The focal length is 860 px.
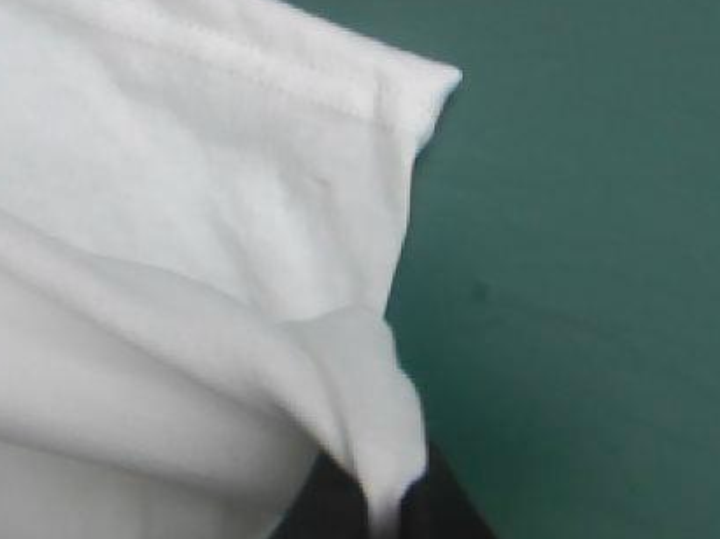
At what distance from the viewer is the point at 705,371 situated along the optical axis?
0.642 ft

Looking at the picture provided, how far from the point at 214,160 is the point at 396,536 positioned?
11.7 cm

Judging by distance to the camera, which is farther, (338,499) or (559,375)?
(559,375)

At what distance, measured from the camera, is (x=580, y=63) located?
0.200 metres

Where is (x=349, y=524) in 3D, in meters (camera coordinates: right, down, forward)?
(-0.001, 0.028, 0.093)

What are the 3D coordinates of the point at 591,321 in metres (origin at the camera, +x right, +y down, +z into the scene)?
(0.053, 0.012, 0.197)

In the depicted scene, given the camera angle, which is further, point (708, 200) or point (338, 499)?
point (708, 200)

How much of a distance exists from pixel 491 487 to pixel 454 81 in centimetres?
9.3

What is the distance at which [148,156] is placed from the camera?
7.66 inches

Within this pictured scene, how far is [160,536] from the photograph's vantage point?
0.571 ft

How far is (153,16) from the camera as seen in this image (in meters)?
0.198

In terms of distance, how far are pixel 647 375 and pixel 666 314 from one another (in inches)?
0.58

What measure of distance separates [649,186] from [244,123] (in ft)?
0.307

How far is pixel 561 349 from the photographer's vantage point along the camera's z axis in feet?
0.644

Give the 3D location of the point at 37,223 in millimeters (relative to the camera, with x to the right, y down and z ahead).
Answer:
(-70, -10, 191)

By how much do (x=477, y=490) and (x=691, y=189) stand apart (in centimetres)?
8.4

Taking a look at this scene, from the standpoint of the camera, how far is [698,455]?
19.5cm

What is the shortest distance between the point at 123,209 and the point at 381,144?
0.059 m

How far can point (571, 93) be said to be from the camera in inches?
7.87

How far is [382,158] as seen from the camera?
0.643 feet
